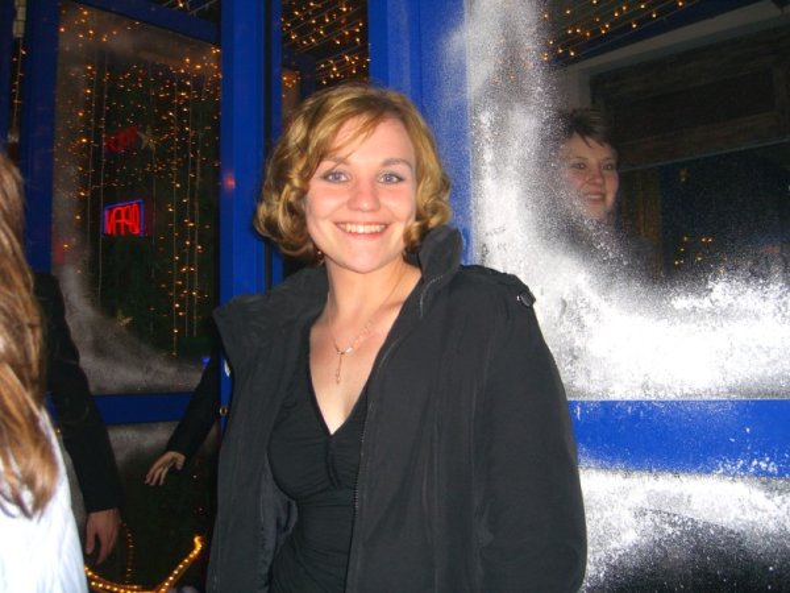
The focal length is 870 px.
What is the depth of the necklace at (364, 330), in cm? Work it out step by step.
Endpoints: (394, 288), (335, 382)
True size ≈ 14.3 cm
Size in pixels = √((394 - 335)² + (382 - 288)²) = 111 px
Distance = focal length × true size / size in pixels = 870 × 14.3 / 111 = 112.1 cm
